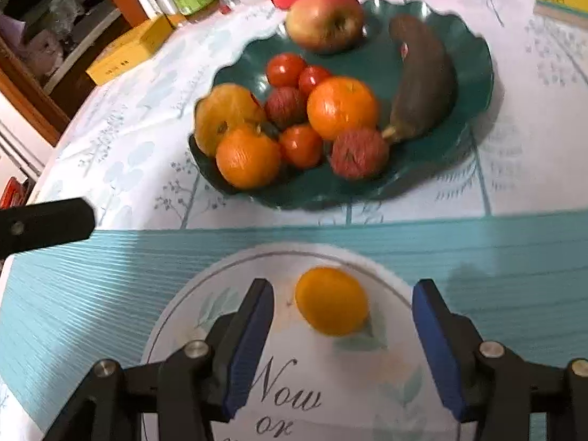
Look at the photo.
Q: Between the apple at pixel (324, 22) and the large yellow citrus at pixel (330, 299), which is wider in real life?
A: apple
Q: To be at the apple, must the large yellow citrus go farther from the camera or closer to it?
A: farther
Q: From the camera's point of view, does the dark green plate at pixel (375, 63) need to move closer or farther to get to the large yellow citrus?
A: closer
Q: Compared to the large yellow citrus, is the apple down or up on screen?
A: up
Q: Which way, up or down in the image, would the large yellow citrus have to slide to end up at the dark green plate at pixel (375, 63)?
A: up
